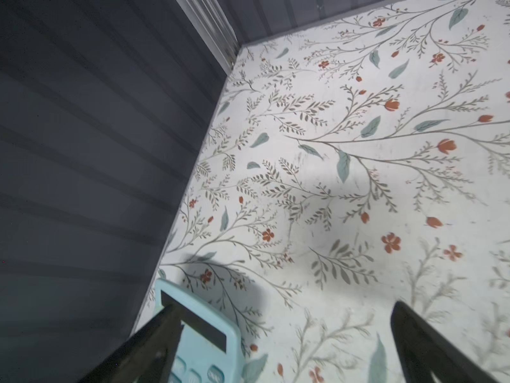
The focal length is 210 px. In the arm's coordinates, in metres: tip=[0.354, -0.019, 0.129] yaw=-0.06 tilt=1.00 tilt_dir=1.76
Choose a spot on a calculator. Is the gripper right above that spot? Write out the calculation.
Calculator: pixel (207, 361)
Where the gripper would land: (331, 312)
Offset right in the image: about -0.111 m
Offset up in the image: about -0.036 m
Image right, in the arm's axes = (cos(yaw), sin(yaw)) = (cos(-0.06), sin(-0.06)) = (0.998, -0.060)
Image up, in the arm's axes = (-sin(yaw), cos(yaw)) = (0.060, 0.998)
Move = offset right * image right + offset up * image up = -0.111 * (0.998, -0.060) + (-0.036) * (0.060, 0.998) = (-0.113, -0.029) m
Goal = tip + move = (0.354, -0.019) + (-0.113, -0.029) = (0.241, -0.048) m
Distance to move = sqrt((-0.113)^2 + (-0.029)^2) = 0.117 m
Lined up (within 0.02 m)? 0.117 >= 0.02, so no
